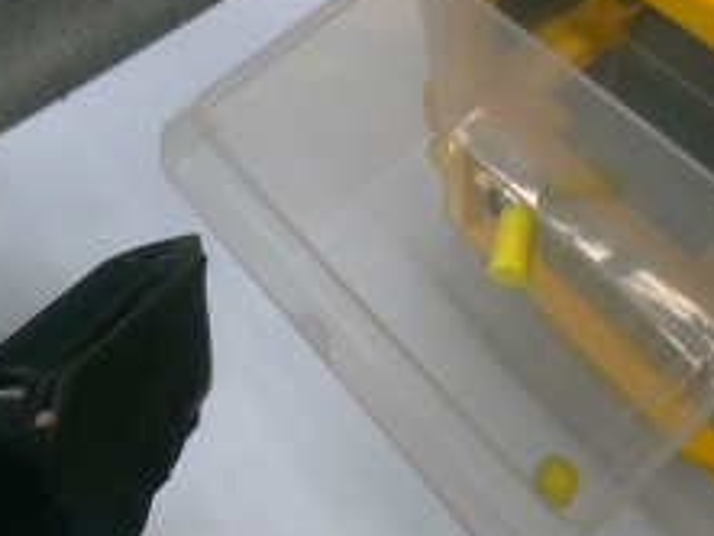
the depth at the drawer near (x=399, y=269)?
~35.0 centimeters

Of pixel (x=79, y=20) and pixel (x=140, y=314), which sits deeper in the scene?
Pixel (x=79, y=20)

Quick check: how far is the drawer near (x=399, y=269) from pixel (x=447, y=263)?
~2.4 centimeters

Of the two, pixel (x=686, y=211) and pixel (x=447, y=263), which one is farther back?
Pixel (x=447, y=263)

